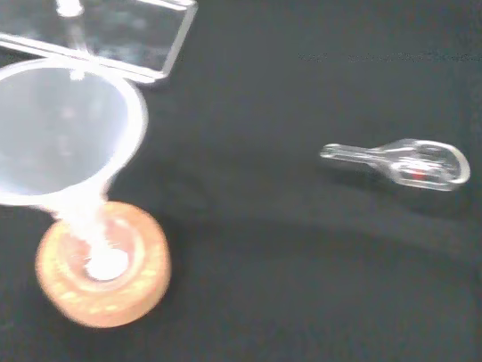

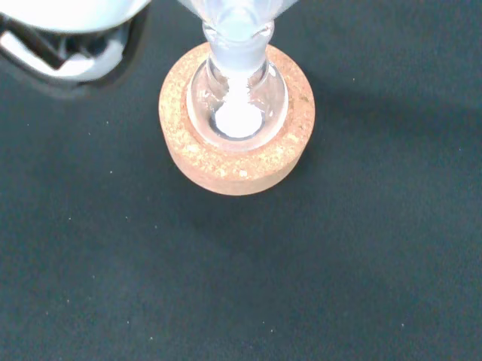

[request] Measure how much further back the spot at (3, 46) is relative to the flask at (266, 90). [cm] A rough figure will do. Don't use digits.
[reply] Four centimetres
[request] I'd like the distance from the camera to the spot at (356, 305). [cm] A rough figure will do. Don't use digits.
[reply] Twenty-three centimetres
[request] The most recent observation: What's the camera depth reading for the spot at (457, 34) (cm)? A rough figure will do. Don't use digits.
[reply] Twenty-nine centimetres
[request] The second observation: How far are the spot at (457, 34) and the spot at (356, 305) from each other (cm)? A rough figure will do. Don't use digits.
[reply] Eighteen centimetres
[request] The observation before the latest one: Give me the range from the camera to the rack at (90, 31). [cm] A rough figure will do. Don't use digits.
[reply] Forty-eight centimetres
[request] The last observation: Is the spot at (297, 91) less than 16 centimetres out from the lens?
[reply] No
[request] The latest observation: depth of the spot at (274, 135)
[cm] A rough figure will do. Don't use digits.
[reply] Twenty-three centimetres
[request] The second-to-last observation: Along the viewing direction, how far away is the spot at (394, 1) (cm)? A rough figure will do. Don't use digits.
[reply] Fifty-three centimetres
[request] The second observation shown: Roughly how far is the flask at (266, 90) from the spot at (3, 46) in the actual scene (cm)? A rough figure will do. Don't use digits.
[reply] Sixteen centimetres
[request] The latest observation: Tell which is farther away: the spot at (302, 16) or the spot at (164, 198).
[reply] The spot at (302, 16)
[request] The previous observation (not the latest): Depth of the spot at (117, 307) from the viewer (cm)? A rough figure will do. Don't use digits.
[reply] Thirty-three centimetres
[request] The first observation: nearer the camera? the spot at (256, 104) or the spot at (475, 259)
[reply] The spot at (475, 259)
